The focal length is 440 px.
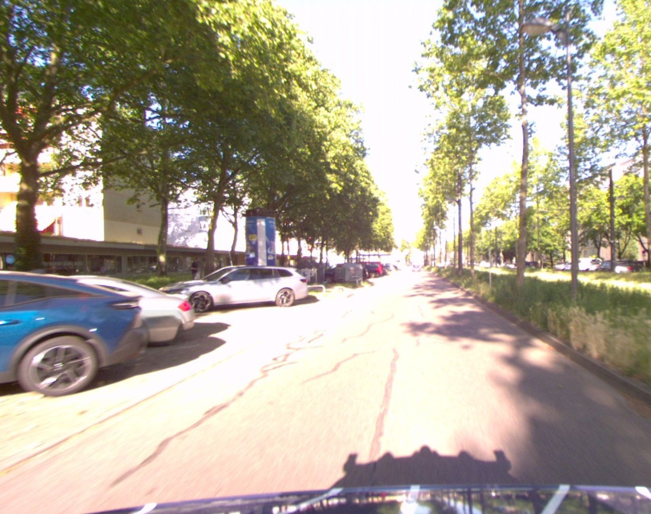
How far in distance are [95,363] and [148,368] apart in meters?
1.90

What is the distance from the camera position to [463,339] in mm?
8919

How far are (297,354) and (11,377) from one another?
4.14 meters

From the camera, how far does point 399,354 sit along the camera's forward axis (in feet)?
25.6

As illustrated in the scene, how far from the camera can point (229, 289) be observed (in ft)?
49.5

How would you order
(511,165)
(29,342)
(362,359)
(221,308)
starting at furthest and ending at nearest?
1. (511,165)
2. (221,308)
3. (362,359)
4. (29,342)

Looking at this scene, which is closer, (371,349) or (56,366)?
(56,366)

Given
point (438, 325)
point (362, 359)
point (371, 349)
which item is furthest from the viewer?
point (438, 325)

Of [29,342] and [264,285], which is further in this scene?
[264,285]

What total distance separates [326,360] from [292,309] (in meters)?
8.65

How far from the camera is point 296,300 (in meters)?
16.3

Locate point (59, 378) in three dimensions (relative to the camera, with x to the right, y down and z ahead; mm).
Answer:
(-2962, 1421, 5866)

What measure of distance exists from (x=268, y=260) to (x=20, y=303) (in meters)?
16.7

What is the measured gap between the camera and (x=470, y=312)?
13374 millimetres

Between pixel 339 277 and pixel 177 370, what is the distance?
81.9 ft

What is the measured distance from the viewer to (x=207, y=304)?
48.7ft

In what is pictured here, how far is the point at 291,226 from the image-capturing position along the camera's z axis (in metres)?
71.4

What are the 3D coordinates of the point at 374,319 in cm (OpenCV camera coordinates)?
(154, 182, 1270)

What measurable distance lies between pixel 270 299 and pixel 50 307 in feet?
32.6

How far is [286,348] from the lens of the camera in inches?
364

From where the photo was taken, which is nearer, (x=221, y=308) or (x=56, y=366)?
(x=56, y=366)

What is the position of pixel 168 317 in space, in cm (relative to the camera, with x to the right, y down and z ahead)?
(-279, 113, 907)

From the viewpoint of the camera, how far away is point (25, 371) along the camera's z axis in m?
5.74
